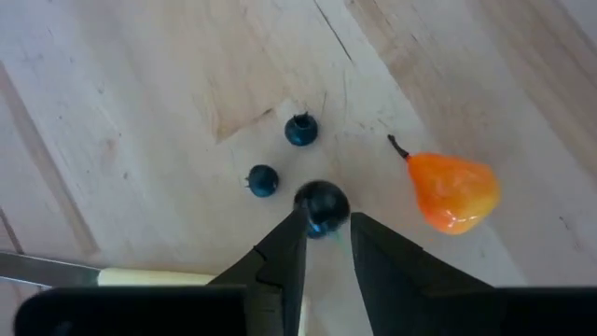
Q1. Which way in the image, up or down, should the robot move the smaller dark berry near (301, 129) to put it at the orange pear-like fruit near (457, 186)?
A1. down

Q2. Getting the orange pear-like fruit near (457, 186) to the smaller dark berry means moving it which way on screen, right or left?
A2. left

Q3. Is the smaller dark berry wider than what fits between fingers that open to 2.7 cm?
A3. No.

